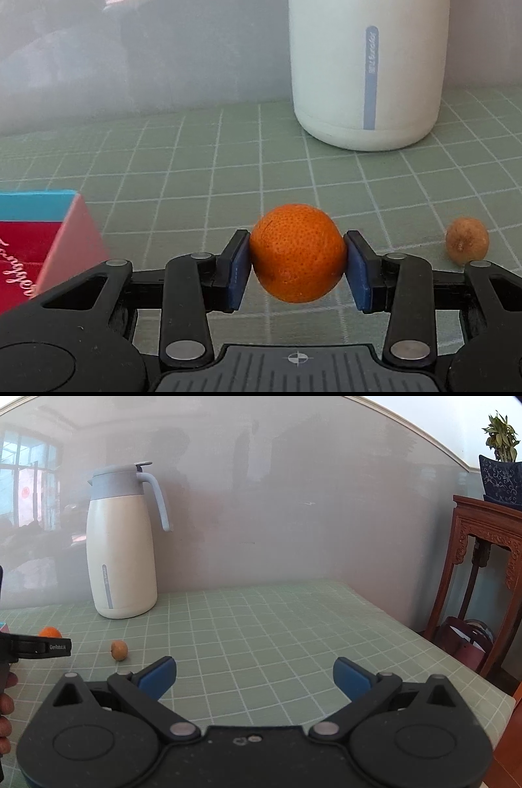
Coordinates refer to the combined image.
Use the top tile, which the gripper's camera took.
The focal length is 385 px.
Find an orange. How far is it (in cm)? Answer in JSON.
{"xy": [297, 252], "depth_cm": 12.0}
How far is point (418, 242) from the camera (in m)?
0.210
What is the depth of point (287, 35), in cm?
36.1
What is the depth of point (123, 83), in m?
0.370
